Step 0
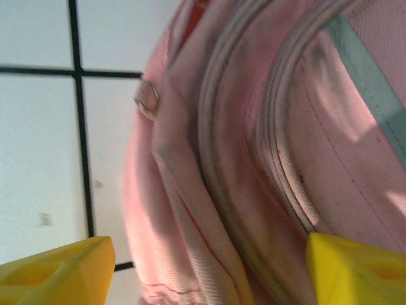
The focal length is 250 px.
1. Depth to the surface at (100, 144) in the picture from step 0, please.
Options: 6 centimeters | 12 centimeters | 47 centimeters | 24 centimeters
12 centimeters
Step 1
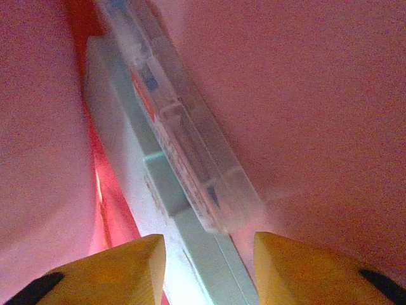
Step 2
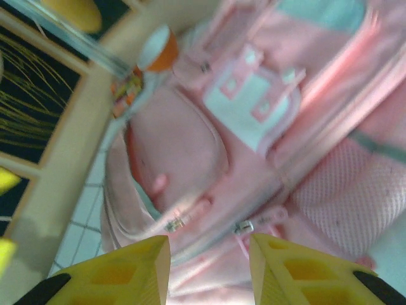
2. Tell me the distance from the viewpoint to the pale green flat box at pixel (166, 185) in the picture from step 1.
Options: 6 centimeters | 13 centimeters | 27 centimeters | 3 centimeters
13 centimeters
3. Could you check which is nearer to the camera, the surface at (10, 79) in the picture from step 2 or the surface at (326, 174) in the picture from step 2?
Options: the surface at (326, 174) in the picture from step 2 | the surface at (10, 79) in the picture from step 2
the surface at (326, 174) in the picture from step 2
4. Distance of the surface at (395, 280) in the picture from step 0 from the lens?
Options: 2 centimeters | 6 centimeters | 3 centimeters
6 centimeters
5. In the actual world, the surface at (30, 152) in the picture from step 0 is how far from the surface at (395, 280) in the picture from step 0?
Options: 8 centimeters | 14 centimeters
14 centimeters
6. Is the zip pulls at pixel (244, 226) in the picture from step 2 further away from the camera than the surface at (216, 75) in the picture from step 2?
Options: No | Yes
No
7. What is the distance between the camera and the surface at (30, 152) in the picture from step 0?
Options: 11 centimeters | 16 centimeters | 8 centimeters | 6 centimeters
11 centimeters
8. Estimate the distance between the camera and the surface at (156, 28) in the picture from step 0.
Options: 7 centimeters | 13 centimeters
13 centimeters
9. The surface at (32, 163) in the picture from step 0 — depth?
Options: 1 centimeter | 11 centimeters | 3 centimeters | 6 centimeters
11 centimeters
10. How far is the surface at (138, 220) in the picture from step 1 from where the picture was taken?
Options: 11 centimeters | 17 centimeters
17 centimeters
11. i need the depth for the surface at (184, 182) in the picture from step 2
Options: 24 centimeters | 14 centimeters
24 centimeters
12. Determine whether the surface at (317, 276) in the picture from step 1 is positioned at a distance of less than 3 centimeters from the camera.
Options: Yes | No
No
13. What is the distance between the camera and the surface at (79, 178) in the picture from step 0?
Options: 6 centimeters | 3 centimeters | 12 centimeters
12 centimeters
